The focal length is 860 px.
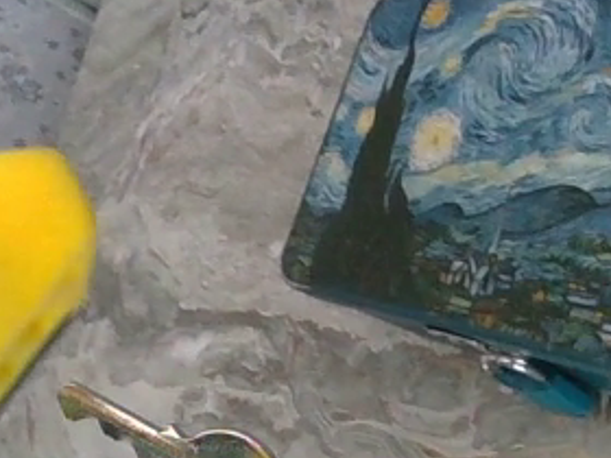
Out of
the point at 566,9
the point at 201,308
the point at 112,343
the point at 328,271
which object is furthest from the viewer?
the point at 112,343

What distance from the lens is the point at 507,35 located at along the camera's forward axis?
0.285 metres

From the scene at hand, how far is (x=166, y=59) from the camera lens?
66.4cm

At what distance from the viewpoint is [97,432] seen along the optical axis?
535mm

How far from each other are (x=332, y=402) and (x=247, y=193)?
15.9 cm

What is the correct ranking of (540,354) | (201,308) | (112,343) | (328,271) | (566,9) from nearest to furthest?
(540,354), (566,9), (328,271), (201,308), (112,343)

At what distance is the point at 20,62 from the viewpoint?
2.739 ft

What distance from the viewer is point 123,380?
21.00 inches

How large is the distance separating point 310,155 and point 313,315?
9.7cm

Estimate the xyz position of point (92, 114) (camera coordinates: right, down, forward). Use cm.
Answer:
(-18.6, -10.0, 73.4)

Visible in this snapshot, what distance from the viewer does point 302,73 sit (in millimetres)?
512

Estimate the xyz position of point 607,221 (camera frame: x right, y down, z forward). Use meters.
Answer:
(0.080, -0.002, 0.232)

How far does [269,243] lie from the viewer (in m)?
0.473

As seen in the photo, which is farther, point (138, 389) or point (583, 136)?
point (138, 389)

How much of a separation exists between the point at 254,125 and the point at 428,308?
28.6 centimetres

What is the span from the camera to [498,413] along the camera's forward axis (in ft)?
1.065

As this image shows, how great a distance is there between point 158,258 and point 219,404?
0.139m

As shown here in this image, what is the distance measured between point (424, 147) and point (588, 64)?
0.204ft

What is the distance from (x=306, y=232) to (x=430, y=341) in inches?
3.05

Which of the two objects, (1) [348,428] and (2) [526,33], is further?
(1) [348,428]

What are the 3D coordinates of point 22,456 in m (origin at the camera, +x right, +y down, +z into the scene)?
(-0.201, 0.162, 0.596)

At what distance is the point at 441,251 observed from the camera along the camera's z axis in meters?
0.272
